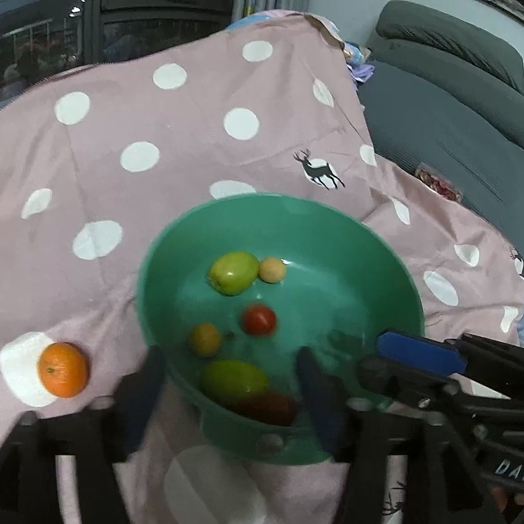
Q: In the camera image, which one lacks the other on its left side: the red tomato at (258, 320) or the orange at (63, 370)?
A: the orange
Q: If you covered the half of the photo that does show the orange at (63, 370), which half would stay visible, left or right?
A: right
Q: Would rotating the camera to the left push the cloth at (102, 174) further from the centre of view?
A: no
